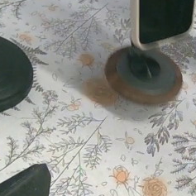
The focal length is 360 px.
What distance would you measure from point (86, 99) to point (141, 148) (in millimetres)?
89

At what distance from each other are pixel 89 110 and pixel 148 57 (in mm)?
100

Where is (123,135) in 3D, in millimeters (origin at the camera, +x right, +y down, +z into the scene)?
(30, 43, 405)

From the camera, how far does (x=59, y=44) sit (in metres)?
0.485

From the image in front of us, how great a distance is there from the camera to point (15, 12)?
0.510 m

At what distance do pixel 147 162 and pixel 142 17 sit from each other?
0.154 meters

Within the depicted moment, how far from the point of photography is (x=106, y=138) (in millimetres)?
396

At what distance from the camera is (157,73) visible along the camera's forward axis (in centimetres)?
43.4

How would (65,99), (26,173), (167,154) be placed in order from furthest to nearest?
1. (65,99)
2. (167,154)
3. (26,173)

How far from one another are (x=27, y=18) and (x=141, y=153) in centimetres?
24.6

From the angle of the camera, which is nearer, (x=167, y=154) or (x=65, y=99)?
(x=167, y=154)

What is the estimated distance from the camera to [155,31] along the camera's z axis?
1.179 feet

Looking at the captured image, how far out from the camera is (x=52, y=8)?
534 millimetres

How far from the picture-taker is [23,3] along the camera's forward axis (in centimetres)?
52.6

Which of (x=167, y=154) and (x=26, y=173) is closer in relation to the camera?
(x=26, y=173)

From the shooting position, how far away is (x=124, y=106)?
1.424ft

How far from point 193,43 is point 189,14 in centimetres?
20.4

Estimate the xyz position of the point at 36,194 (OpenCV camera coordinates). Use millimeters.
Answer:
(-22, 36, 135)

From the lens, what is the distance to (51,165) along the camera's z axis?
1.185 ft

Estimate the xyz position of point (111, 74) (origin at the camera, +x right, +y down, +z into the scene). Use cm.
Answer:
(1.7, -2.6, 42.2)

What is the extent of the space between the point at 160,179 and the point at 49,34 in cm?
24.6

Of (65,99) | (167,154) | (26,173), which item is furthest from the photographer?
(65,99)
